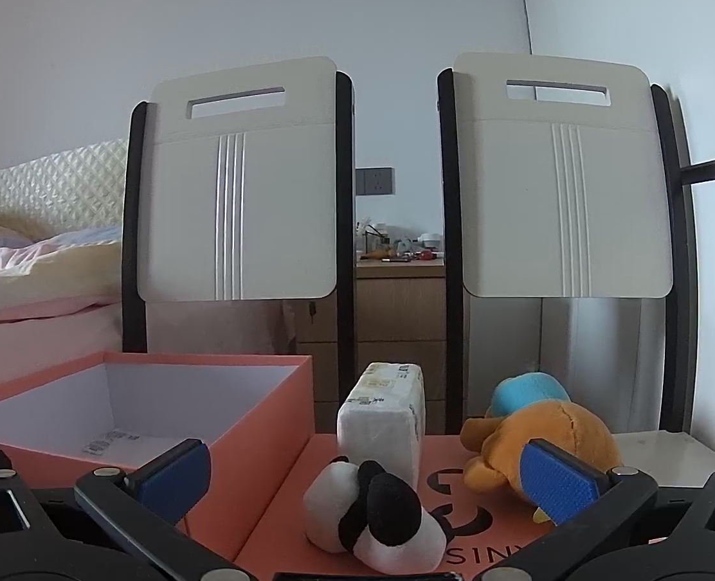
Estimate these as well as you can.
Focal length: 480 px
(1) How far away does the surface at (x=648, y=75) sit from the point where this was shot? Report lengths in cm.
Solution: Close to 60.4 cm.
(2) How far is the surface at (x=702, y=497) from me, looking through this camera? Report lengths in cm.
Solution: Approximately 6.5 cm.
(3) If you stretched a string from the surface at (x=127, y=411) straight to the surface at (x=53, y=115), how long would it be? Report lengths in cm.
Solution: approx 155.3 cm
(4) Please report the distance between the lens and the surface at (x=53, y=115). Report lengths in cm.
Solution: Close to 151.3 cm.
(5) Compute the depth of the surface at (x=164, y=330) in camera coordinates. Report lengths in cm.
Solution: Around 69.8 cm.
(6) The surface at (x=127, y=411) is it farther from camera than the surface at (x=470, y=10)? (yes/no)
Solution: No
(7) Distance from the surface at (x=702, y=497) to the surface at (x=503, y=472)? Report lengths in cm.
Solution: I get 26.3 cm.
